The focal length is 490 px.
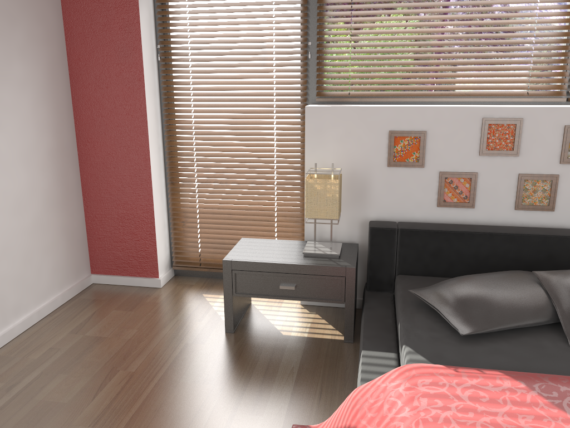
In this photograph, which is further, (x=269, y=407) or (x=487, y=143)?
(x=487, y=143)

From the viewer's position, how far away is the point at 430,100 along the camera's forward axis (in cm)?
289

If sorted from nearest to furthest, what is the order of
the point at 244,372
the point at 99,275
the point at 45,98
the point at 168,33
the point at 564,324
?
the point at 564,324
the point at 244,372
the point at 45,98
the point at 168,33
the point at 99,275

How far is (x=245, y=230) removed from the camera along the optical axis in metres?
3.31

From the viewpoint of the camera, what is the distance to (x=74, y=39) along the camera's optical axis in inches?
119

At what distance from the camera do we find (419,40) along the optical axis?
2.89 m

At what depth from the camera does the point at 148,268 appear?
332cm

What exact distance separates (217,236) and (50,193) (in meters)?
1.06

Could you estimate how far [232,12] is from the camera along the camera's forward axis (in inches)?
117

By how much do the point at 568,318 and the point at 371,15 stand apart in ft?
6.35

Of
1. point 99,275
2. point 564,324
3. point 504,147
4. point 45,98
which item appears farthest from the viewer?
point 99,275

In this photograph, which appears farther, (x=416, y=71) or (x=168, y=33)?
(x=168, y=33)

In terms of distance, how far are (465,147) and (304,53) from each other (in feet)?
3.57

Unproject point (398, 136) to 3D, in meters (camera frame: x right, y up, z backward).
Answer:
(0.63, 0.42, -2.72)

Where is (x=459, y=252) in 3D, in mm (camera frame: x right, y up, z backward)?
(930, -203, -2632)

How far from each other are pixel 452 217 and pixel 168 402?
1774mm

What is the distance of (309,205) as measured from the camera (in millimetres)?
2600

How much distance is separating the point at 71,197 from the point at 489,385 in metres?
2.63

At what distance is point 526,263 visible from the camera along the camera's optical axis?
8.49ft

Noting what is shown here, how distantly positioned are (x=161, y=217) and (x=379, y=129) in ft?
5.11

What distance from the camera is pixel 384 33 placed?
9.35 ft

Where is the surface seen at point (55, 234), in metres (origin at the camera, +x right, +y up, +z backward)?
(-1.40, -0.12, -3.01)

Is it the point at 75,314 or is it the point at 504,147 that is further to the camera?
the point at 75,314
